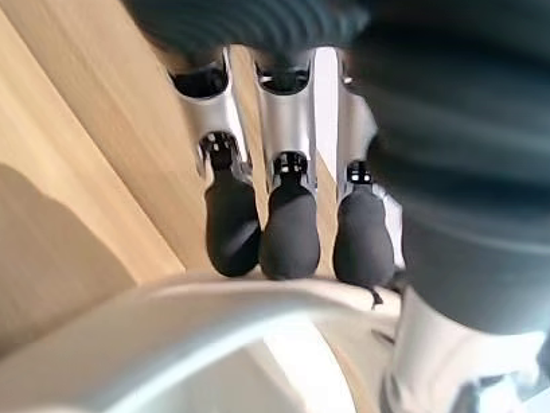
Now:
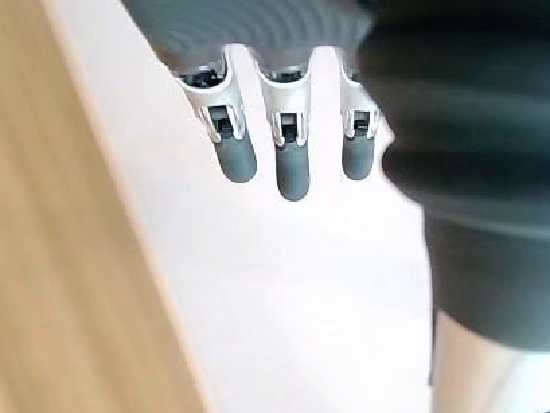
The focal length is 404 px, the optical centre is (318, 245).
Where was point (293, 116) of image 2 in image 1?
moved
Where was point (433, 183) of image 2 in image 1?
on the gripper
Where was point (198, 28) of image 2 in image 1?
on the gripper
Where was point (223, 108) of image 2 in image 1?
moved
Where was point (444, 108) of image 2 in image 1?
on the gripper
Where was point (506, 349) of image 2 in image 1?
on the gripper
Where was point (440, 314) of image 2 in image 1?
on the gripper
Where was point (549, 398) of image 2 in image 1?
on the gripper
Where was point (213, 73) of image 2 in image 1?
on the gripper
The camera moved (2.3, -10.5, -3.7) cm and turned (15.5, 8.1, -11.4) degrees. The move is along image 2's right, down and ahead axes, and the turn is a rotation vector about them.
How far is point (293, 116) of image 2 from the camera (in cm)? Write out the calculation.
In image 1: it moved, so can't triangulate
Estimated depth ≈ 13.2 cm
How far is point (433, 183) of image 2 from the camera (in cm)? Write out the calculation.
In image 1: it moves with the camera, so can't triangulate
Estimated depth ≈ 5.1 cm
